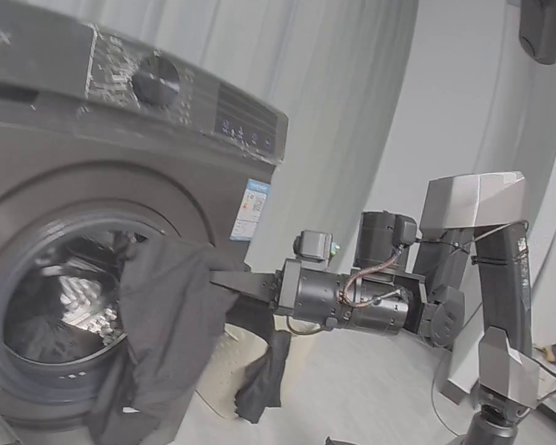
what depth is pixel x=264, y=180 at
Approximately 0.593 meters.
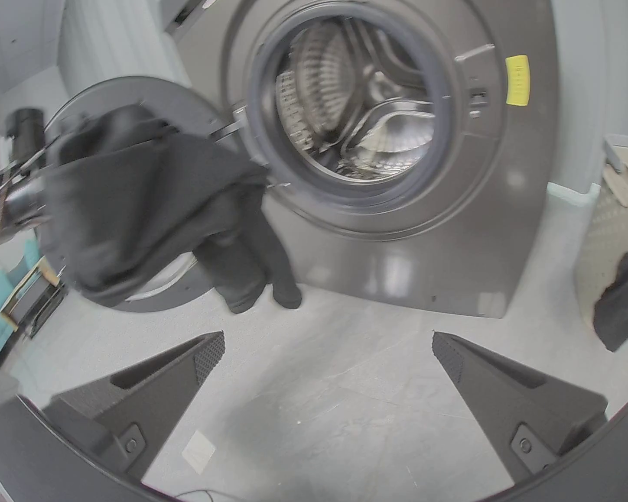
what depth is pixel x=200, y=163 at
Approximately 0.161 meters.
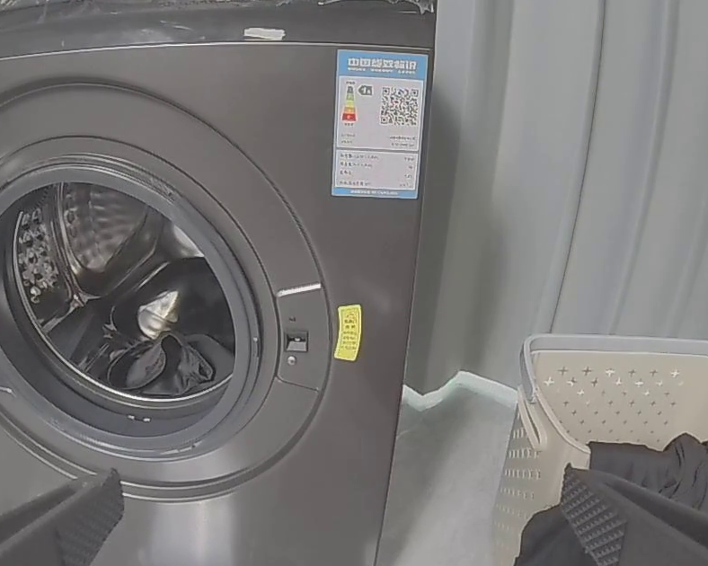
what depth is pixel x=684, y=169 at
Approximately 0.924 meters.
